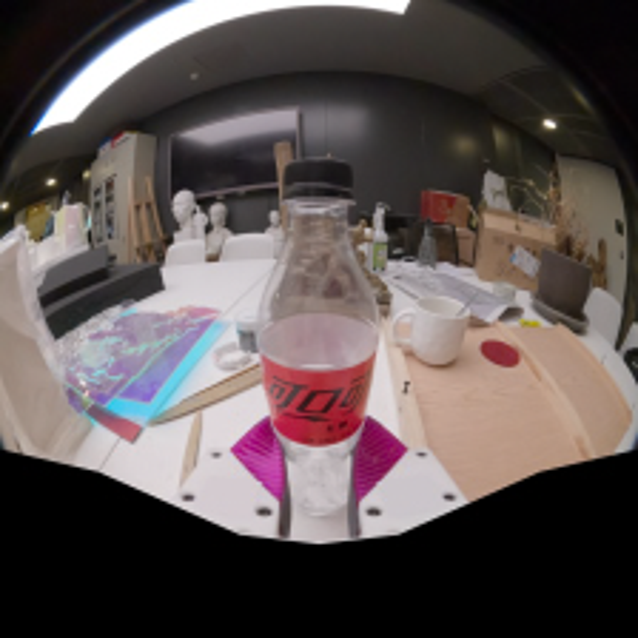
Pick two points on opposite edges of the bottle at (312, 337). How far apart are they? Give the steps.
True size ≈ 4.1 cm
Endpoints: (257, 337), (377, 337)
Size in the image = 377 - 257 = 120 px
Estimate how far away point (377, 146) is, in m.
1.97
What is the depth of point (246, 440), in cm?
10.5
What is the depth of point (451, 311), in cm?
37.0
